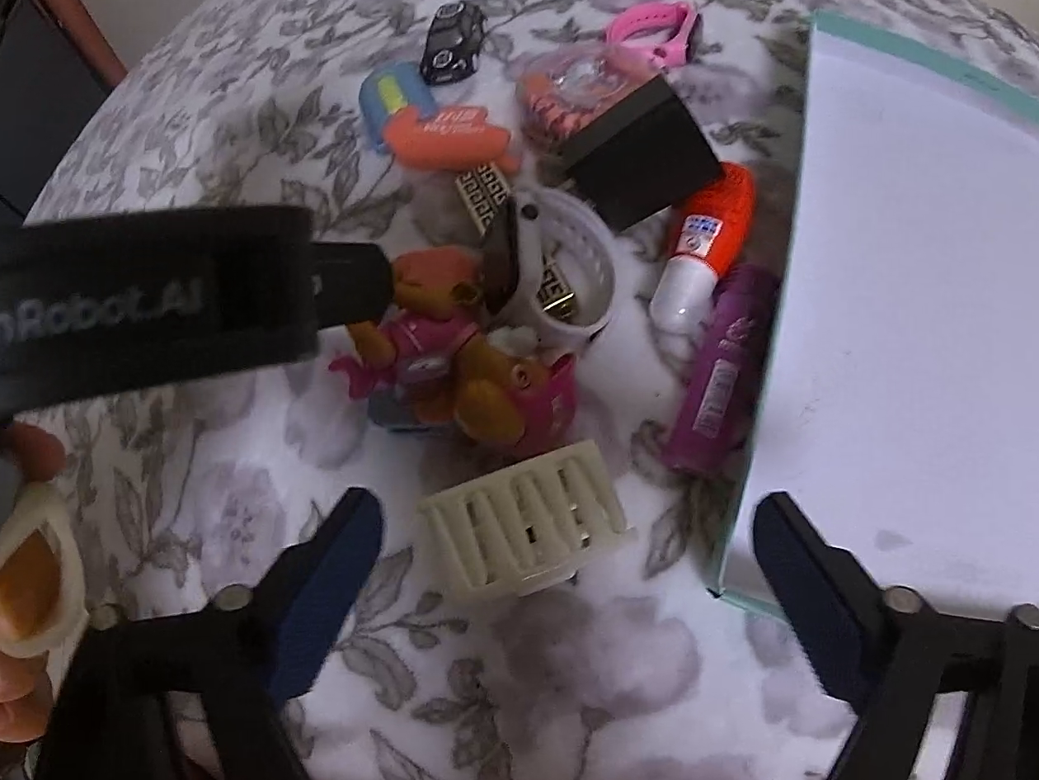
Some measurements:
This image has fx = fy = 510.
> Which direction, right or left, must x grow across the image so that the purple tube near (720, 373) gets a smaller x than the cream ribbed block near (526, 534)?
left
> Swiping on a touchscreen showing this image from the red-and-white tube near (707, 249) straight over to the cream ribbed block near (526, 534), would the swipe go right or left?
left
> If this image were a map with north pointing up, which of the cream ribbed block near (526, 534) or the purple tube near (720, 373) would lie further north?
the purple tube
